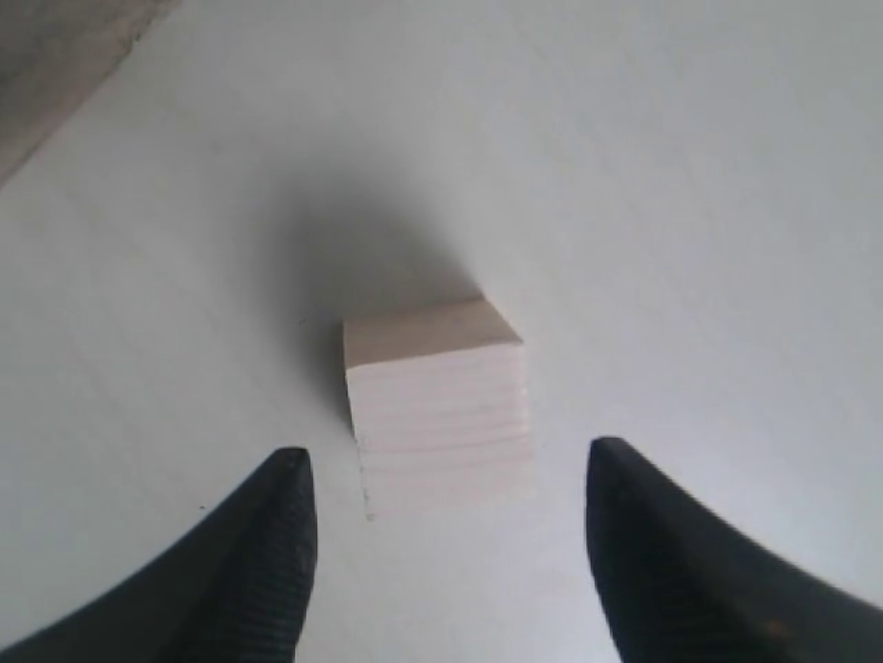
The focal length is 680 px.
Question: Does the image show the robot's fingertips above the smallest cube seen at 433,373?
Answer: No.

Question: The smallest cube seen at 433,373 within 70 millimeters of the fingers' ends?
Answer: Yes.

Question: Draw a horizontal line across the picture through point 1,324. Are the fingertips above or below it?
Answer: Below.

